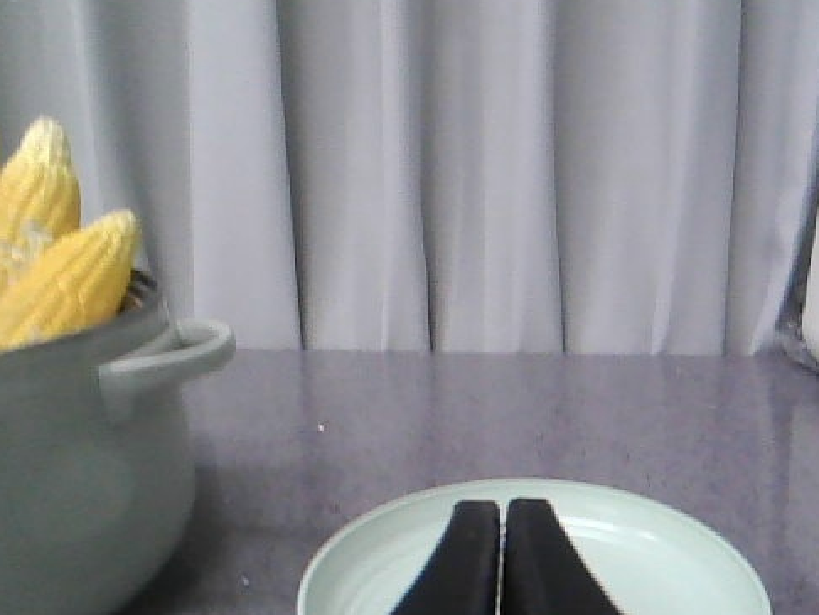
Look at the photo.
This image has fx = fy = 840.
To slide the white plate @ (686,590) to the nearest side edge of the photo, which way should it move, right or left?
(1) right
(2) left
(1)

Which side of the white plate @ (686,590) do I nudge, right or left, so it ends up closer to the middle of the image?
(1) right
(2) left
(1)

If the corn @ (76,282) is the target, is a leftward correction in the camera view the wrong move?
(1) yes
(2) no
(2)

